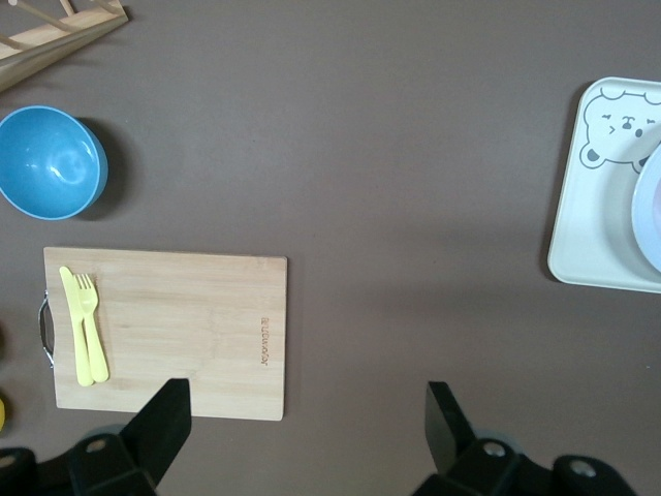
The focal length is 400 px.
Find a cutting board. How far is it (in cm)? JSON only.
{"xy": [198, 317], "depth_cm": 55.3}
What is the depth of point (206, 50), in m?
0.51
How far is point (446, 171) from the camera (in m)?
0.53
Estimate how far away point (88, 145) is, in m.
0.51
